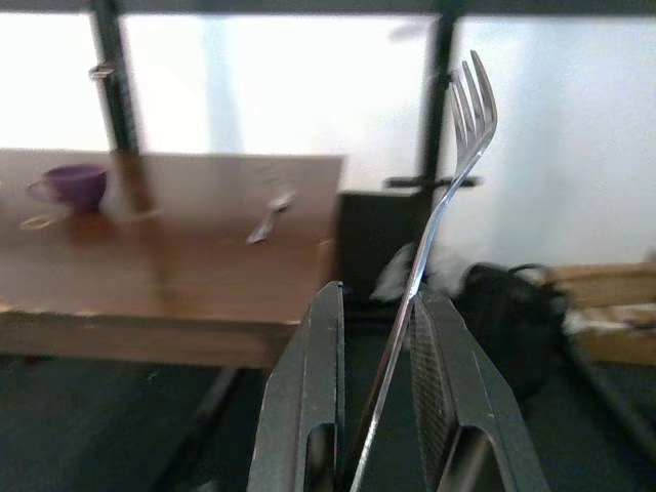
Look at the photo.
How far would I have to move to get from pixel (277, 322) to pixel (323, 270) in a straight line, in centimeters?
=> 10.4 centimeters
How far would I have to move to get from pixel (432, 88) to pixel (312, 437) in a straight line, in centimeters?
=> 100.5 centimeters
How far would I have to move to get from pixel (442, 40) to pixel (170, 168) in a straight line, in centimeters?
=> 64.9 centimeters
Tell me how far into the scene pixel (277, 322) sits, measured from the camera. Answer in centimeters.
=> 39.8 centimeters
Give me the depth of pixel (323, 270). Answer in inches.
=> 18.9 inches
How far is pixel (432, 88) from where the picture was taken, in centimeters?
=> 96.1 centimeters
